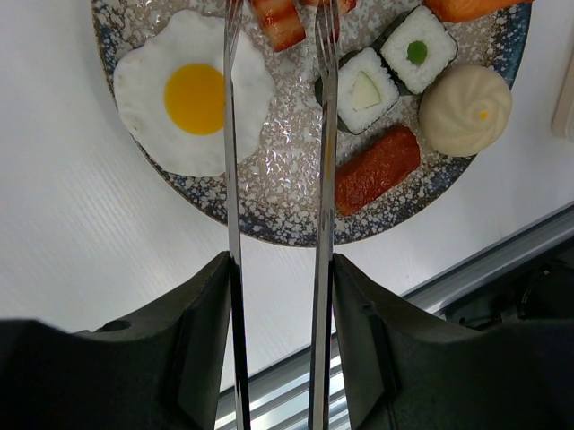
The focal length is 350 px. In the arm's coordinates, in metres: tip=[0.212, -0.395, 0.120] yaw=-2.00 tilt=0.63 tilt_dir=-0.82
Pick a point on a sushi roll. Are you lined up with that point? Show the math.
Sushi roll: pixel (368, 89)
Going straight down, the gripper lands at: (248, 208)
Error right in the image ≈ 0.072 m
Error up in the image ≈ 0.077 m
Image right, in the arm's axes = (cos(yaw), sin(yaw)) = (cos(-2.00), sin(-2.00)) = (-0.416, -0.909)
Image up, in the arm's axes = (-sin(yaw), cos(yaw)) = (0.909, -0.416)
Move = error right × image right + error up × image up = 0.072 × (-0.416, -0.909) + 0.077 × (0.909, -0.416) = (0.040, -0.097) m
New position = tip + move = (0.212, -0.395) + (0.040, -0.097) = (0.252, -0.492) m
Length of the move = √(0.040² + (-0.097)²) = 0.105 m
Lined up (within 0.02 m)? 0.105 ≥ 0.02, so no
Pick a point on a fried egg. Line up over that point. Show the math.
Fried egg: pixel (168, 81)
Going straight down, the gripper lands at: (248, 208)
Error right in the image ≈ -0.046 m
Error up in the image ≈ 0.078 m
Image right, in the arm's axes = (cos(yaw), sin(yaw)) = (cos(-2.00), sin(-2.00)) = (-0.416, -0.909)
Image up, in the arm's axes = (-sin(yaw), cos(yaw)) = (0.909, -0.416)
Move = error right × image right + error up × image up = -0.046 × (-0.416, -0.909) + 0.078 × (0.909, -0.416) = (0.090, 0.009) m
New position = tip + move = (0.212, -0.395) + (0.090, 0.009) = (0.302, -0.386) m
Length of the move = √(0.090² + 0.009²) = 0.090 m
Lined up already (within 0.02 m)? 0.090 ≥ 0.02, so no
